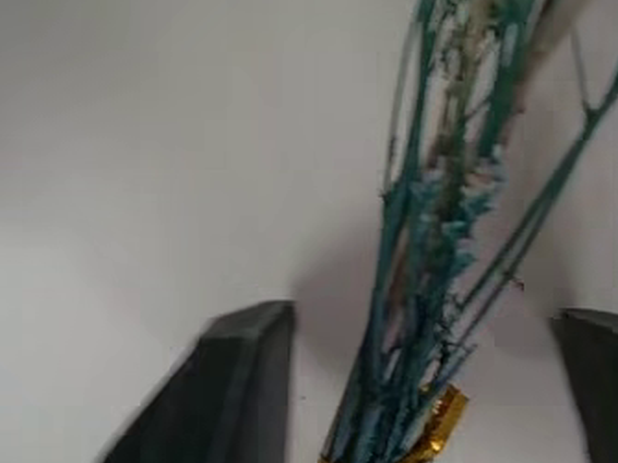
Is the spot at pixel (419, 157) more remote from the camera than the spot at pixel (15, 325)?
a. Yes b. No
b.
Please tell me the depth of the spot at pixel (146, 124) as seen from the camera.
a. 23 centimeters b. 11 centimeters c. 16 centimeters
b.
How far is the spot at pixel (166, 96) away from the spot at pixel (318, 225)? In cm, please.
3 centimeters.
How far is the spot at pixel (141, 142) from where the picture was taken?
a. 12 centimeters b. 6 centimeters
a.
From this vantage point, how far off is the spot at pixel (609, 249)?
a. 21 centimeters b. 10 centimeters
b.
